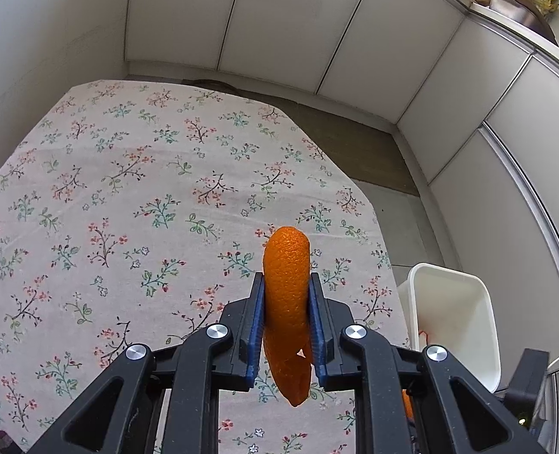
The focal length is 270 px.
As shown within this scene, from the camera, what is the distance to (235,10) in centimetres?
66.3

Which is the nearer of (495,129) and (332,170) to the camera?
(332,170)

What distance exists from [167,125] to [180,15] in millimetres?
669

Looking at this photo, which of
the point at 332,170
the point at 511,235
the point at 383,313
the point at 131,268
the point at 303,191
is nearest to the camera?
the point at 131,268

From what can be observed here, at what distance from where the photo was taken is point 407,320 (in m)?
0.317

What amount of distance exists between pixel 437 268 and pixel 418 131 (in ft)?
2.536

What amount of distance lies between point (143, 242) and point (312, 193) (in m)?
0.232

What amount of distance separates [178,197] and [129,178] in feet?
0.242

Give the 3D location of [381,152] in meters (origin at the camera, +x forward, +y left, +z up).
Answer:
(1.022, -0.425, 0.309)

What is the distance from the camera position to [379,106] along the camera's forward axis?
99.7 cm

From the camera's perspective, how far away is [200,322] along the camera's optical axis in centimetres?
23.8

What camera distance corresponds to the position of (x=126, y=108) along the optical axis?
0.351 meters

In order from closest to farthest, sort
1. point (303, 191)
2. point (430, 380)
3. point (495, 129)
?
point (430, 380) → point (303, 191) → point (495, 129)

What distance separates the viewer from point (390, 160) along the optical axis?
100.6cm

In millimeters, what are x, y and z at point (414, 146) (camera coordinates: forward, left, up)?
(941, -546, 325)

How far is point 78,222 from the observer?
0.804 feet

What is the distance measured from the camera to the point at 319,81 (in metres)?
0.913

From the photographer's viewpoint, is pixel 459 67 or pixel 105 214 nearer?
pixel 105 214

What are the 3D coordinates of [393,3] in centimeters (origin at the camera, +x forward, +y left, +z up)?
(61.1, -38.8, 77.2)

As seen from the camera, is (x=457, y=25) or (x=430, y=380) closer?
(x=430, y=380)

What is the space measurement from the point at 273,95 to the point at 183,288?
0.946 meters

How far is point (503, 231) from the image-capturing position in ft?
1.710

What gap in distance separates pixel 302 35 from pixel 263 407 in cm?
100.2
